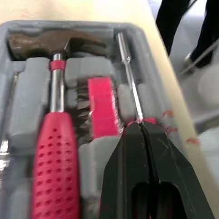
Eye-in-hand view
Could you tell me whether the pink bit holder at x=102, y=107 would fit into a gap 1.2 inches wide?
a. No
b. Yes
b
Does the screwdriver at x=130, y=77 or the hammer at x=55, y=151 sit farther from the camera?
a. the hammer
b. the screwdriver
b
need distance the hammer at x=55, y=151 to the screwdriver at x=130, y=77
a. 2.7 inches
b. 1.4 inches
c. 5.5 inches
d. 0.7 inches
a
